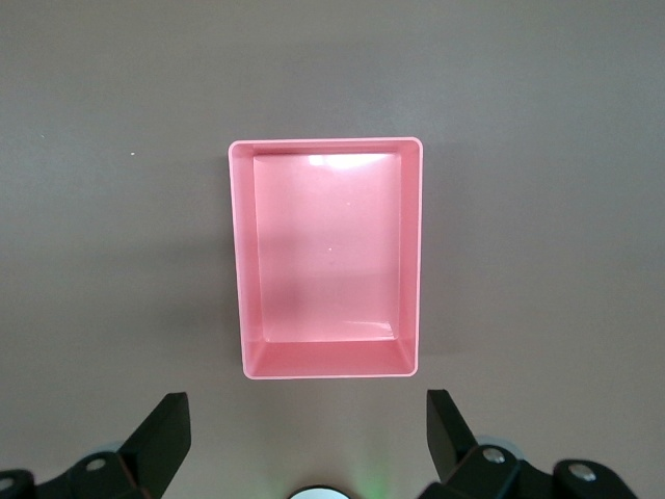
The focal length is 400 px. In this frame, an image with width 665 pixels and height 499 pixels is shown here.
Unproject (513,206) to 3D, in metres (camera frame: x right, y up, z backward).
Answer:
(0.270, 0.068, -0.606)

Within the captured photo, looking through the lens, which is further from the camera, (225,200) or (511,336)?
(511,336)

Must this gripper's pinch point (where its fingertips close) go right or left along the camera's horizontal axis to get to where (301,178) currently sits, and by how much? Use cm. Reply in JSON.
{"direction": "left", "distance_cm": 3.9}

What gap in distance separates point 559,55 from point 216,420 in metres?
0.776

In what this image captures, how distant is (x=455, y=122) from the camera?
0.582 meters

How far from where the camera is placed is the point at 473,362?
2.157ft

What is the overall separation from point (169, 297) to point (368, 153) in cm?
38.3

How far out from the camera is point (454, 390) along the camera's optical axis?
2.190 ft

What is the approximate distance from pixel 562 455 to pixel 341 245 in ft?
1.757

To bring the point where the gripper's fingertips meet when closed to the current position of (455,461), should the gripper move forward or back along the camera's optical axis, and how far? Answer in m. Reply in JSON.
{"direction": "back", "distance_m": 0.049}

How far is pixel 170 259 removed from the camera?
625 millimetres

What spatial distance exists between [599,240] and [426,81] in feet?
1.182

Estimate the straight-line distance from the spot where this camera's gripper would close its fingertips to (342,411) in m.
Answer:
0.554

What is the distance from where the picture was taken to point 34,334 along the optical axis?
650mm

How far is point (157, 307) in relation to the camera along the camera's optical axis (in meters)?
0.640

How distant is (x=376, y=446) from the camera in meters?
0.689

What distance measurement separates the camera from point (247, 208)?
22.37 inches

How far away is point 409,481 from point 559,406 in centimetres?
28.7

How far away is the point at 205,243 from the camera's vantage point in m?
0.619

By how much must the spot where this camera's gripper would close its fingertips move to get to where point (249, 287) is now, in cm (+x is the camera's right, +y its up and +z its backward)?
(-11.2, 0.7, -41.5)

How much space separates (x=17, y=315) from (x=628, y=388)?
1.012m

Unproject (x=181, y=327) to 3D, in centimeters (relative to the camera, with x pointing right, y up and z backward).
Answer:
(-24.8, -12.4, -64.7)

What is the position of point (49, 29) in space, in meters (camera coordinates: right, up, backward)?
(-0.400, 0.310, -0.559)

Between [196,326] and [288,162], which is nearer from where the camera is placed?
[288,162]

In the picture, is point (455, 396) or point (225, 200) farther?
point (455, 396)
